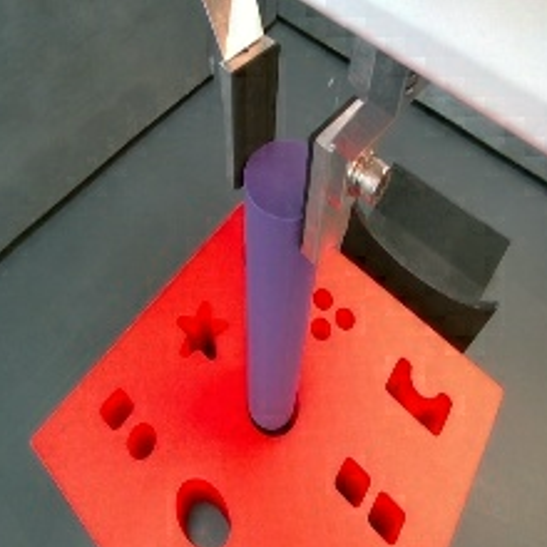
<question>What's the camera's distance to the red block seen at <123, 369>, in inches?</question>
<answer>about 10.4 inches</answer>
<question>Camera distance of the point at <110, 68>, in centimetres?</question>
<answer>about 41.0 centimetres</answer>
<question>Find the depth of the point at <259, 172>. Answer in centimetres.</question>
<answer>about 15.4 centimetres</answer>
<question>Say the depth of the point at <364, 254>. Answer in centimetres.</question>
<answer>about 33.4 centimetres</answer>
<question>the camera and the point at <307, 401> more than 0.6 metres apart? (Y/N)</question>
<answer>N</answer>
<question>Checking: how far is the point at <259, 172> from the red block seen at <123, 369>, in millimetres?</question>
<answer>about 168 millimetres</answer>
